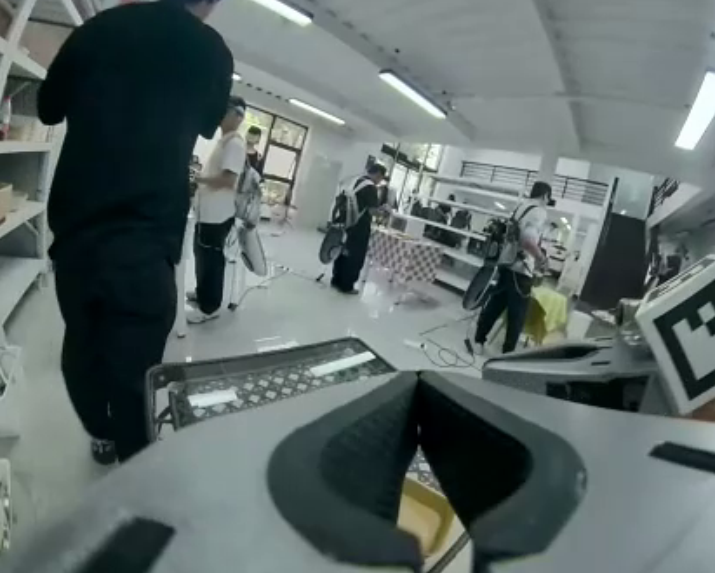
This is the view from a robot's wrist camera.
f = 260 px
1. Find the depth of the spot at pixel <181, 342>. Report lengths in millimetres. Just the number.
1697
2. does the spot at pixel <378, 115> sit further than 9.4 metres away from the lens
nope
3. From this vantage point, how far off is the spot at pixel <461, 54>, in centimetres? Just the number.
202.2
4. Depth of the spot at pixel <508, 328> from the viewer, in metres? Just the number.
2.116
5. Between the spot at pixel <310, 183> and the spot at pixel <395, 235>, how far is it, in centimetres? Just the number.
297.6
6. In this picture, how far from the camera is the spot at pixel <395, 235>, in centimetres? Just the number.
317.0
